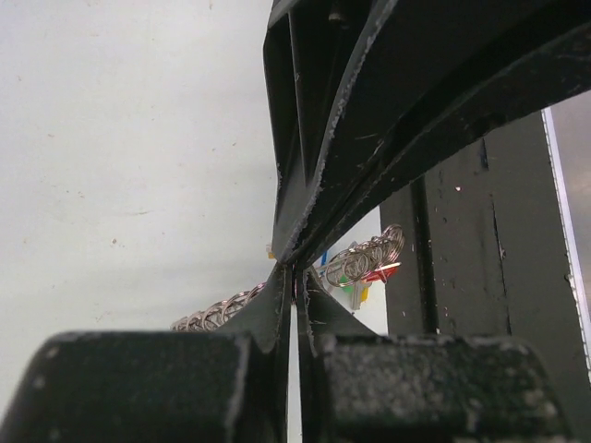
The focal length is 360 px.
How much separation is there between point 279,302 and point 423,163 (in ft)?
0.170

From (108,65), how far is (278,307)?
0.398 metres

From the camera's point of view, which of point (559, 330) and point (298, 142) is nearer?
point (298, 142)

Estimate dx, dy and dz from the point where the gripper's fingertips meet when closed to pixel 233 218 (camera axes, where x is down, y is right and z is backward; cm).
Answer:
(-2.3, -6.0, -18.9)

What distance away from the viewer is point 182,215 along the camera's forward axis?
0.342 metres

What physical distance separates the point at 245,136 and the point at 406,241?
7.24 inches

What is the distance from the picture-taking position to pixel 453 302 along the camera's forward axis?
0.307m

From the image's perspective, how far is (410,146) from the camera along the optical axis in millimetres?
84

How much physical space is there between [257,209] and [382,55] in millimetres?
281

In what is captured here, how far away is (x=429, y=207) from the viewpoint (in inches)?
12.74

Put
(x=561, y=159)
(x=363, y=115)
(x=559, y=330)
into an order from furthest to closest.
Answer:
1. (x=561, y=159)
2. (x=559, y=330)
3. (x=363, y=115)

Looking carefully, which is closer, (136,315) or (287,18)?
(287,18)

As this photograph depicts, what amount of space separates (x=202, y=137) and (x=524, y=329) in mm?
338

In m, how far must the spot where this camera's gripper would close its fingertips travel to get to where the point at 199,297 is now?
0.202

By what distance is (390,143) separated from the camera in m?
0.088

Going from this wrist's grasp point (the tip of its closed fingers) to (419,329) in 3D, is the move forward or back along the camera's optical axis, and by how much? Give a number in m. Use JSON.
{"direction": "forward", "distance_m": 0.160}

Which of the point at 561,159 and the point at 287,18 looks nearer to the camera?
the point at 287,18

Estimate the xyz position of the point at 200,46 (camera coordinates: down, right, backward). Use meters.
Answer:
(-0.188, -0.104, -0.379)

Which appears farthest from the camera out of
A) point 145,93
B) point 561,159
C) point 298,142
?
point 145,93

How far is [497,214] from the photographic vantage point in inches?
12.53

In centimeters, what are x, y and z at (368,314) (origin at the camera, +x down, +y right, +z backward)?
(7.8, 6.1, -31.2)

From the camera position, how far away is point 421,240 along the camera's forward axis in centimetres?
32.2

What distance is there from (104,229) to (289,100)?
29.1cm

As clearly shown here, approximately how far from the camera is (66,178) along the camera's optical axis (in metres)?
0.357

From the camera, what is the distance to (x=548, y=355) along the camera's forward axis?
0.962 feet

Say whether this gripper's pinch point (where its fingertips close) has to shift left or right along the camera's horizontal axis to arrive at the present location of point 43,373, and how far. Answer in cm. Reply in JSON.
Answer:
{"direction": "left", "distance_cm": 2.1}

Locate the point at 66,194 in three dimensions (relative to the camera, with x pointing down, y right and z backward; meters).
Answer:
(-0.030, -0.230, -0.353)
